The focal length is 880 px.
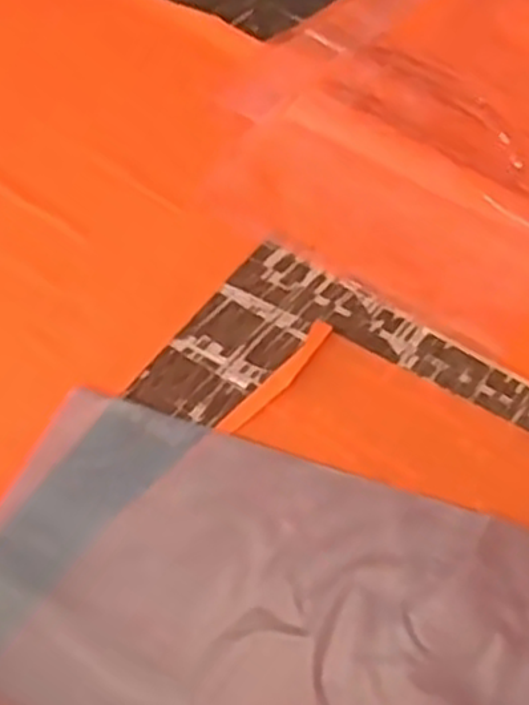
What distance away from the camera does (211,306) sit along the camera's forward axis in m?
0.519

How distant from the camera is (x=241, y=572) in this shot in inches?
15.89

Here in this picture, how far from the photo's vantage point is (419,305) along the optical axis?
51.9 cm

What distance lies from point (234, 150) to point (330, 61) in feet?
0.361

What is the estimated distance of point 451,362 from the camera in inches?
19.36

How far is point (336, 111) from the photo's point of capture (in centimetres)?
62.2

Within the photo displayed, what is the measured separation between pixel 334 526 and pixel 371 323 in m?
0.138

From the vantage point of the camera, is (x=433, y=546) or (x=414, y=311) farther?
(x=414, y=311)

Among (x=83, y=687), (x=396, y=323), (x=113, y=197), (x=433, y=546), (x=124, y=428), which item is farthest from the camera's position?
(x=113, y=197)

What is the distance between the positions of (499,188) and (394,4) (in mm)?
226

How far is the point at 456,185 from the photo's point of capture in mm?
570

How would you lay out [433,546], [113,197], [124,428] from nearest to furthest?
[433,546]
[124,428]
[113,197]

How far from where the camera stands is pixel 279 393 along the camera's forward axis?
47.4cm

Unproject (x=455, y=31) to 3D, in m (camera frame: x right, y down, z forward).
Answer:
(0.146, -0.240, 0.693)

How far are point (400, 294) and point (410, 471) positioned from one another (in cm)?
12.6

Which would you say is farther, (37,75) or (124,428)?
(37,75)

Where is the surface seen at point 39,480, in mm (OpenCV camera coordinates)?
(-110, 64, 437)

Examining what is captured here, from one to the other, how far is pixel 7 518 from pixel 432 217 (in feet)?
1.015

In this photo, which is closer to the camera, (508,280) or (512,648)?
(512,648)

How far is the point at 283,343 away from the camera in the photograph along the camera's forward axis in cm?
50.1

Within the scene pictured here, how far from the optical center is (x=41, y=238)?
56.7 centimetres

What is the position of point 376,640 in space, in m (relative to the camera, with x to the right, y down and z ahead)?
(0.050, 0.129, 0.381)

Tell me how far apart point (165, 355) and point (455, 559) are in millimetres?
194
